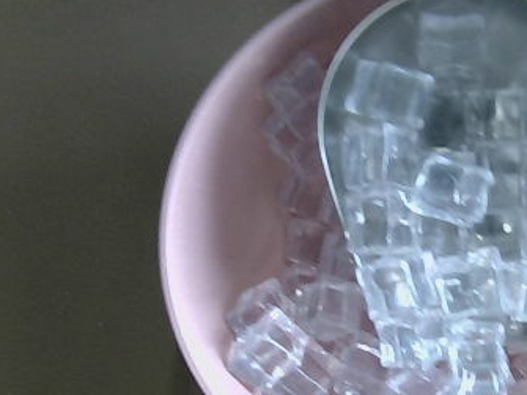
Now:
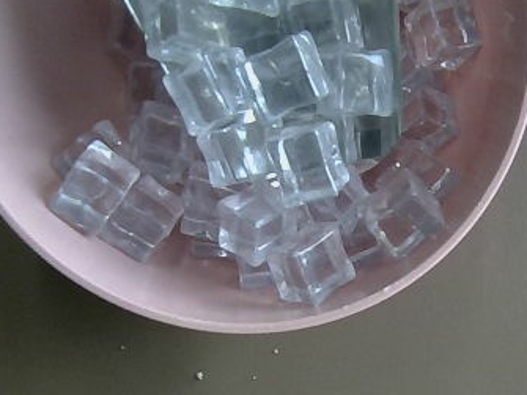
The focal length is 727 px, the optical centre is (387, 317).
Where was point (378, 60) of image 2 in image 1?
out of view
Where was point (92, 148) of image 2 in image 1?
[271, 316]
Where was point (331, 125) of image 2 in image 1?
[500, 326]
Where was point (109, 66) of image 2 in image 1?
[273, 218]
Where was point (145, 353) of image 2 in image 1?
out of view
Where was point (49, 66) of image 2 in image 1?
[232, 226]
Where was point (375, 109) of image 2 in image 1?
out of view
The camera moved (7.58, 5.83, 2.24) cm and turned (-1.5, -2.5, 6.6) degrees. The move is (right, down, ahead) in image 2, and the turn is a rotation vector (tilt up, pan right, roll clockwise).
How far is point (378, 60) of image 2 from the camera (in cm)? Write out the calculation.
Same point in image 1: out of view, so can't triangulate
Depth by eye ≈ 25.2 cm
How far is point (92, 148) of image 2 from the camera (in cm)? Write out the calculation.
Same point in image 1: (271, 316)
Lens distortion: small
With the camera's turn undone = (271, 316) rotated by (1.5, 2.5, -6.6) degrees = (303, 309)
Shift in x = 303 - 92 = 211 px
Pixels from centre = 303 - 387 = -84 px
Depth = (focal length × move right - pixels from centre × move ahead) / shift = (727 × 7.58 - (-84) × 2.24) / 211 = (5510.66 - (-188.16)) / 211 = 5698.82 / 211 = 27.0 cm
